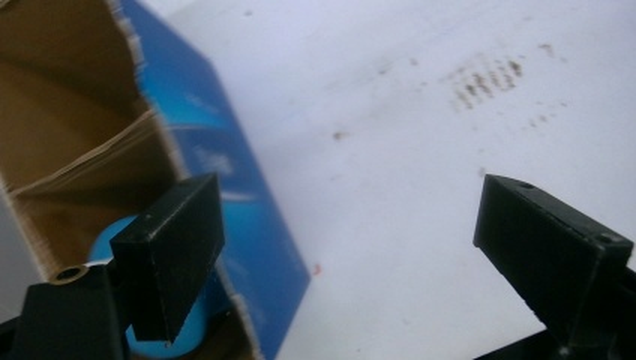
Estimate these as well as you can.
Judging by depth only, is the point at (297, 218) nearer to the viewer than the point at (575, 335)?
No.
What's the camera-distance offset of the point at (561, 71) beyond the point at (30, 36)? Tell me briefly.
8.7cm behind.
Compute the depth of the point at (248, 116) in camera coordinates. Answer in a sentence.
The camera is 33.3cm from the point at (248, 116).
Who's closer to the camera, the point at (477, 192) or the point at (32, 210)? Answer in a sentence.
That would be the point at (32, 210).
